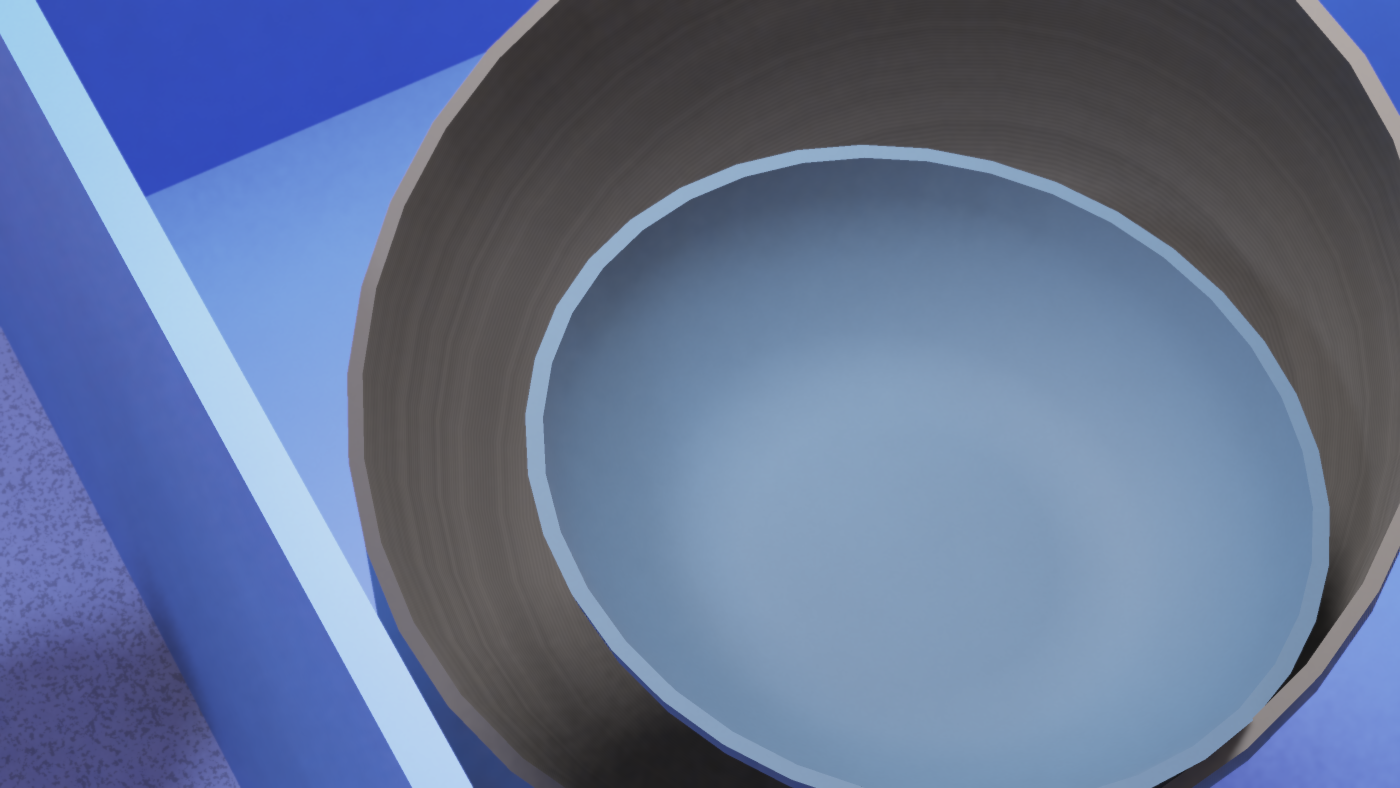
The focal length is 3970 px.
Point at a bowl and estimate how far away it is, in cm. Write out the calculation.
Position in the image: (926, 477)
Endpoints: (528, 466), (1321, 466)
Span in the image = 1321 - 528 = 793 px
Actual span ≈ 13.9 cm
Depth = focal length × actual span / span in the image = 3970 × 13.9 / 793 = 69.6 cm
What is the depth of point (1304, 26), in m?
0.704
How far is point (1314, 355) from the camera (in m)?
0.730
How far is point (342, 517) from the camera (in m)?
0.887
